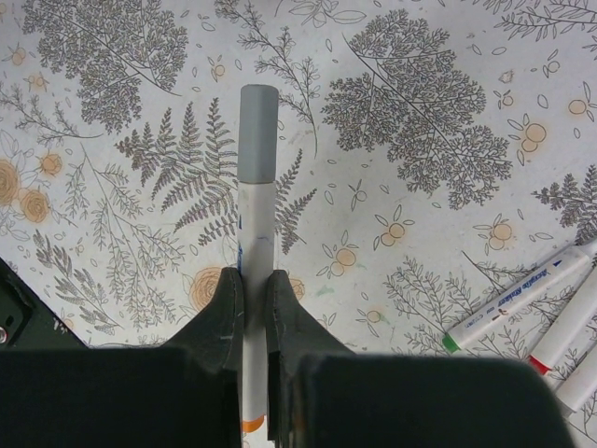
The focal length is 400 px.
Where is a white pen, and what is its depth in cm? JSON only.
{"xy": [257, 95], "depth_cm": 12.3}
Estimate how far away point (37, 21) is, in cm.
32.1
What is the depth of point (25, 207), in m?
0.339
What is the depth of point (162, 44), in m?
0.293
